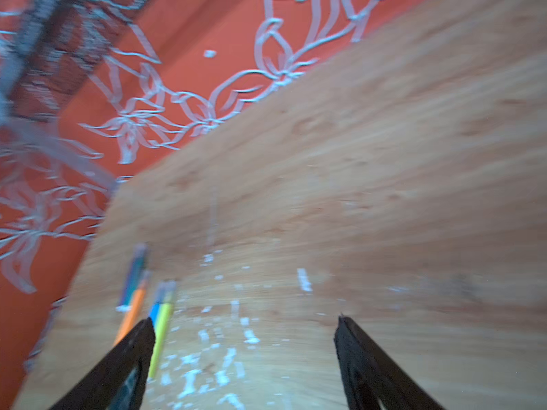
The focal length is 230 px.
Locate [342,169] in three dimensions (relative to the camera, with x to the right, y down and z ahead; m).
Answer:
(0.092, -0.046, 0.328)

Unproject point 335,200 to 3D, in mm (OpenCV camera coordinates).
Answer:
(78, -6, 311)

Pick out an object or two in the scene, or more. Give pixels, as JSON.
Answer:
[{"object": "orange pen", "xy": [132, 316]}]

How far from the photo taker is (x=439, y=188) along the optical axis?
25.7 cm

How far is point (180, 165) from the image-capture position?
1.998ft

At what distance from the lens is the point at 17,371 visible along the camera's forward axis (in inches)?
20.35

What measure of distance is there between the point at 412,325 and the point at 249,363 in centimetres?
16.9

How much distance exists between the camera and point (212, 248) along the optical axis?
0.385 m

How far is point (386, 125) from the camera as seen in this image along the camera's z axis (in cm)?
32.7

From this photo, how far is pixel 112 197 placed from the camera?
788mm

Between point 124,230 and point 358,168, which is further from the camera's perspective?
point 124,230

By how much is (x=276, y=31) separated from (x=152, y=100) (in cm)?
36.2

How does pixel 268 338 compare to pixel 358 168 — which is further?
pixel 358 168

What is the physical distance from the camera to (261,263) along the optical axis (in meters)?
0.320

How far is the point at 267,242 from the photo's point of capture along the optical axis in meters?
0.333

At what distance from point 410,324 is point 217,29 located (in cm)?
55.7

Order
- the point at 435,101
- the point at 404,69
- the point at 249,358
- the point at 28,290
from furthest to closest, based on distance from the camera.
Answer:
the point at 28,290 > the point at 404,69 > the point at 435,101 > the point at 249,358

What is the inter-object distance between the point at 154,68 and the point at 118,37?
0.285ft
